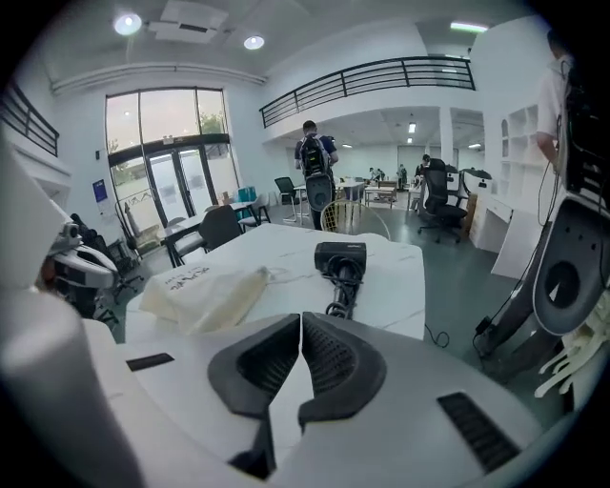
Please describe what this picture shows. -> The picture shows a fisheye view past a gripper's dark jaws toward a white table holding a cream cloth item and a black object with a cable, with people, desks and chairs in a bright room beyond.
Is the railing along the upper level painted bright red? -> No, the railing along the upper level is black.
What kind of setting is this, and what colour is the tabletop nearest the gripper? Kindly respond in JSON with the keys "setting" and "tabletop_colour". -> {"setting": "indoor office or workshop space", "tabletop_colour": "white"}
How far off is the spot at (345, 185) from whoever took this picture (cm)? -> 215 centimeters
